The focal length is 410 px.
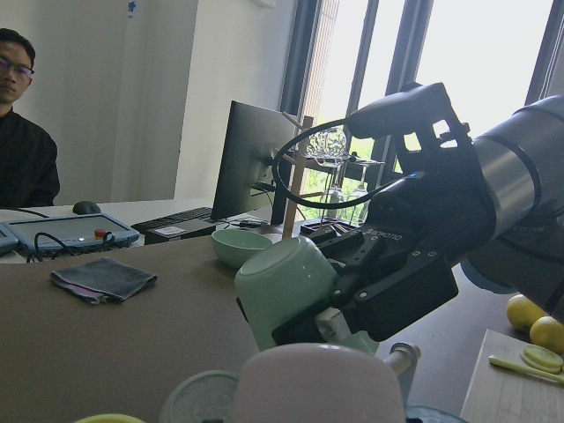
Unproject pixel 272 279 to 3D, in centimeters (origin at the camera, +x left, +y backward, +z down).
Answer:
(0.6, -23.7, 3.8)

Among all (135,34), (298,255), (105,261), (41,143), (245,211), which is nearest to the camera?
(298,255)

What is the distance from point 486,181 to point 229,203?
916 mm

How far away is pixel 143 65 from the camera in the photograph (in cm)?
242.4

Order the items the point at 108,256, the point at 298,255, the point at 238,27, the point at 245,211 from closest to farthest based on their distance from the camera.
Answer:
the point at 298,255, the point at 108,256, the point at 245,211, the point at 238,27

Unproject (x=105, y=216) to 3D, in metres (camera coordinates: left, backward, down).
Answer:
(0.557, -1.289, 0.007)

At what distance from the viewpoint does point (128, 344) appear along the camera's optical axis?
531mm

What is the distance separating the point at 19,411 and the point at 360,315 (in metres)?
0.37

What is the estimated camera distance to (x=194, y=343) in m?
0.56

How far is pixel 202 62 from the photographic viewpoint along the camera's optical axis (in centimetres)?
234.3

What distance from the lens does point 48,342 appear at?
1.652ft

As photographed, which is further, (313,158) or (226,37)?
(226,37)

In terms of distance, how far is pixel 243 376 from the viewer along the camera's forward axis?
0.13 meters

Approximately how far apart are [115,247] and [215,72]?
5.318 ft

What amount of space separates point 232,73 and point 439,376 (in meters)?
2.36

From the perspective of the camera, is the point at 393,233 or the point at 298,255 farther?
the point at 393,233

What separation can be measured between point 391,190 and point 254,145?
0.93m

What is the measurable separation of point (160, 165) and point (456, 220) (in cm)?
239.0

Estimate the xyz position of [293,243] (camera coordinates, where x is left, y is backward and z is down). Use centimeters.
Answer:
(-0.7, -25.4, 1.8)

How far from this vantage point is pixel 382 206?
0.29 metres

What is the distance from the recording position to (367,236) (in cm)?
28.9

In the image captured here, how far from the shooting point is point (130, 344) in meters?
0.53

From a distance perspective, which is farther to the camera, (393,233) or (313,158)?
(313,158)
